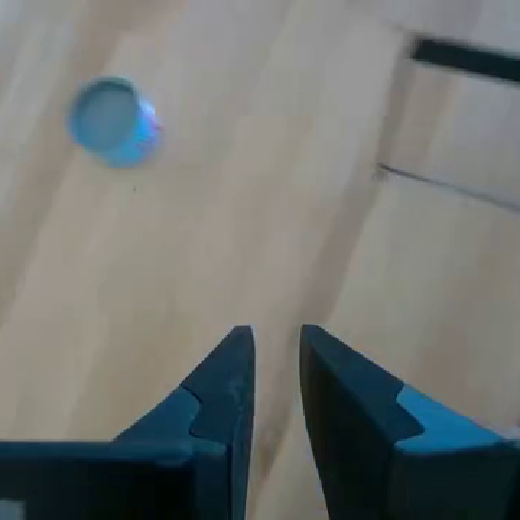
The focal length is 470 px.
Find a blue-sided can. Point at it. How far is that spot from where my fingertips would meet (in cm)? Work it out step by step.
Where the fingertips would meet: pixel (271, 346), depth ~ 11.0 cm
Blue-sided can: pixel (113, 122), depth ~ 38.1 cm
Forward = object depth - fingertip depth = 38.1 - 11.0 = 27.1 cm
Right of the fingertips ~ -10.4 cm
Down from the fingertips ~ -13.5 cm
Straight-line distance = sqrt(forward**2 + right**2 + down**2) = sqrt(27.1**2 + (-10.4)**2 + (-13.5)**2) = 32.0 cm
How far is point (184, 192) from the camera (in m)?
0.382
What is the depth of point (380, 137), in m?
0.352
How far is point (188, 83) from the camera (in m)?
0.396
